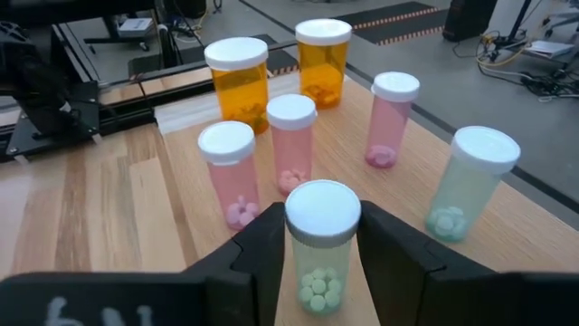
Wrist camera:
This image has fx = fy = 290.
Direction to move the gripper sideways, away from the bottle at (292, 113): right.
Against the bottle at (292, 113), in depth from the camera, the white cap at (322, 203) is closer.
Looking at the image, the white cap at (322, 203) is positioned relative to the bottle at (292, 113) in this vertical direction: down.
